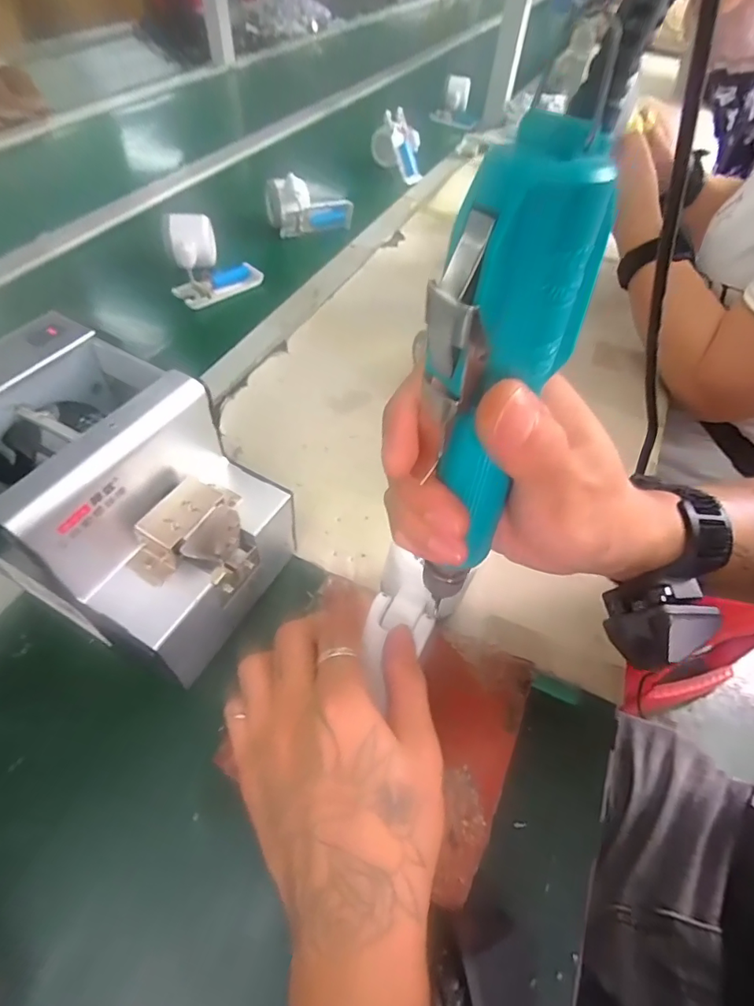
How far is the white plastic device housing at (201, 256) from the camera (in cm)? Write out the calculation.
Endpoints: (163, 217), (260, 285)
Physical size ≈ 14.2 cm
Size in pixels = √((260 − 163)² + (285 − 217)²) = 118 px
Focal length ≈ 480 px
Depth = focal length × physical size / size in pixels = 480 × 14.2 / 118 = 57.8 cm
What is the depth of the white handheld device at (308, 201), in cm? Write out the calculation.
Endpoints: (265, 205), (353, 205)
Physical size ≈ 12.1 cm
Size in pixels = 353 − 265 = 88 px
Depth = focal length × physical size / size in pixels = 480 × 12.1 / 88 = 66.0 cm
